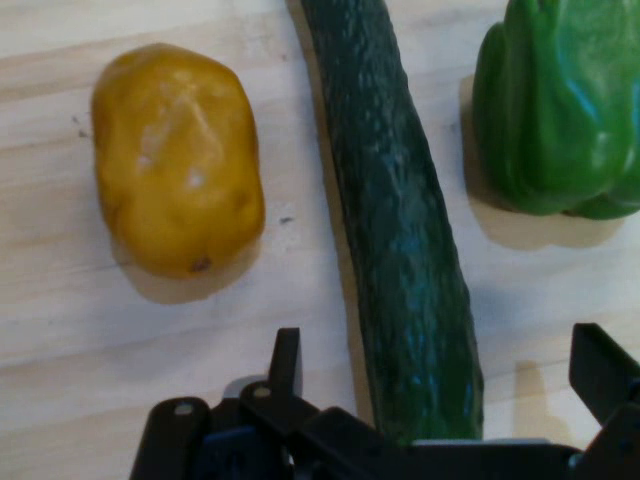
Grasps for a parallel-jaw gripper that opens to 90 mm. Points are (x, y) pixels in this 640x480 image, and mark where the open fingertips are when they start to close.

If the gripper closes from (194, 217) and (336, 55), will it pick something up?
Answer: No

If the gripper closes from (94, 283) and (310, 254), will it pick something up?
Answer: No

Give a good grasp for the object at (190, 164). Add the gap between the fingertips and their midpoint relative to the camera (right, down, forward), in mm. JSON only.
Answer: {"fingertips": [[84, 191], [290, 147]], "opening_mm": 79, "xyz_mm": [-50, -27, 230]}

